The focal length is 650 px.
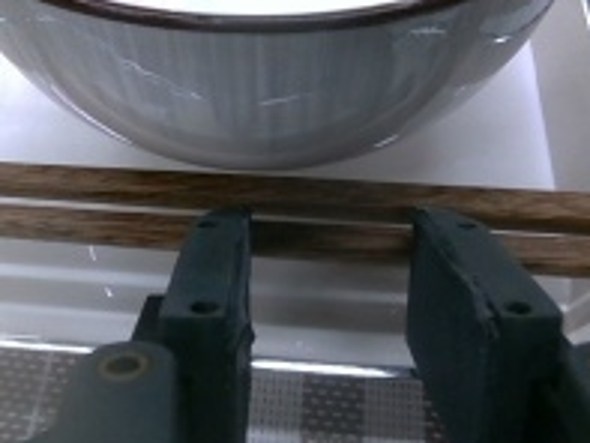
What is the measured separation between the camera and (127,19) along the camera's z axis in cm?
7.7

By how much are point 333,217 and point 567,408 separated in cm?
4.8

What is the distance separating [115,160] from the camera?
0.144m

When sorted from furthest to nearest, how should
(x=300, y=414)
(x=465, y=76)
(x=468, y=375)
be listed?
(x=300, y=414)
(x=465, y=76)
(x=468, y=375)

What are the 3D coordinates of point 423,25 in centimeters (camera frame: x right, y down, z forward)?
(1.6, -2.4, 8.0)

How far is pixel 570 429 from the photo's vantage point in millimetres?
65

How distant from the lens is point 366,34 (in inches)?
3.10

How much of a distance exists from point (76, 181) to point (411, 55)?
56mm

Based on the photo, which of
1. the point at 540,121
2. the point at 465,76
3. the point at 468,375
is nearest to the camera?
the point at 468,375

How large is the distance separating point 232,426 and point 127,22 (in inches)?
1.91

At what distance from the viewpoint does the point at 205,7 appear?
0.134 m

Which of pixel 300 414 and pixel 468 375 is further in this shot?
pixel 300 414

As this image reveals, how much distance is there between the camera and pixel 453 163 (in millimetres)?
147

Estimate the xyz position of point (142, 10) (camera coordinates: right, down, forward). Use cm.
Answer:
(-1.8, -2.5, 7.7)

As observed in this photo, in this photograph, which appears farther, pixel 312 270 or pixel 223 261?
pixel 312 270

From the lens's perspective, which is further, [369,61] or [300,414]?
[300,414]

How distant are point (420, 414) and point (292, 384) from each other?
2.4 centimetres

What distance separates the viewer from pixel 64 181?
10.9 cm

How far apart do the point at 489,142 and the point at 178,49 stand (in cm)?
9.2

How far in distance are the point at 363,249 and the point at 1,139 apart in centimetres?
9.2

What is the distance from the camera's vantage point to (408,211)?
0.102m

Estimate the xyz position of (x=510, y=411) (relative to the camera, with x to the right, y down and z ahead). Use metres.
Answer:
(0.024, 0.021, 0.072)

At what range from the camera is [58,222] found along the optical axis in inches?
4.36
